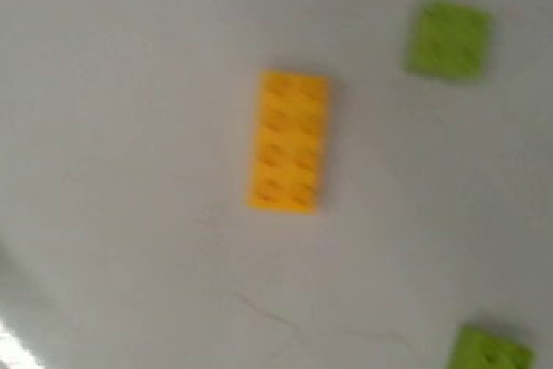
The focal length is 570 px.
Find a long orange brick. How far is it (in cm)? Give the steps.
Pixel: (289, 140)
Opposite edges: (283, 211), (295, 72)
Size in pixels = √((295 - 283)² + (211 - 72)²) = 140 px
Physical size ≈ 6.4 cm
Depth = focal length × physical size / size in pixels = 570 × 6.4 / 140 = 26.1 cm
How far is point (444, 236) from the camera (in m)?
0.288
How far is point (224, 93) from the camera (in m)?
0.278
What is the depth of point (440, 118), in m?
0.285
